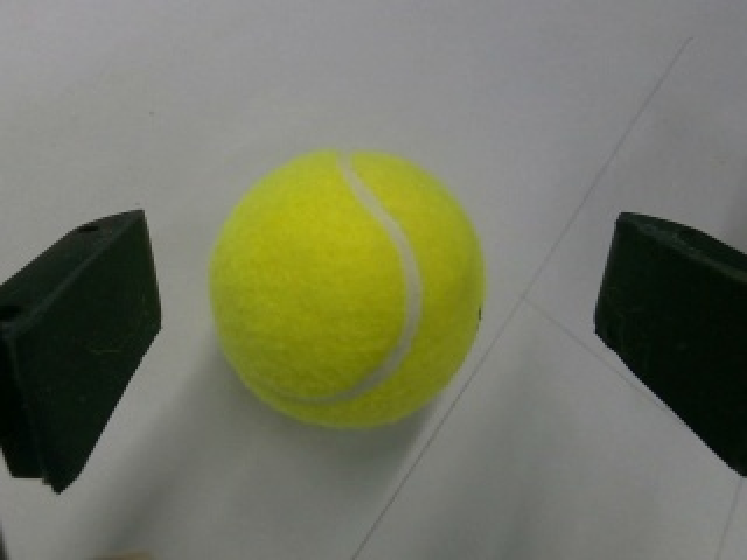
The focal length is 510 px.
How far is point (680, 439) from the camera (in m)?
0.17
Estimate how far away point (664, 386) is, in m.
0.08
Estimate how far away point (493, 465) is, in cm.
15.1
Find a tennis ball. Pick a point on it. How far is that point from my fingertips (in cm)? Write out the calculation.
Where the fingertips would meet: at (367, 258), depth ≈ 10.8 cm
Tennis ball: at (346, 274), depth ≈ 9.4 cm
Forward = object depth − fingertip depth = 9.4 − 10.8 = -1.4 cm
Right of the fingertips ≈ -0.5 cm
Down from the fingertips ≈ 0.4 cm
Straight-line distance = √(forward² + right² + down²) = √((-1.4)² + (-0.5)² + 0.4²) = 1.5 cm
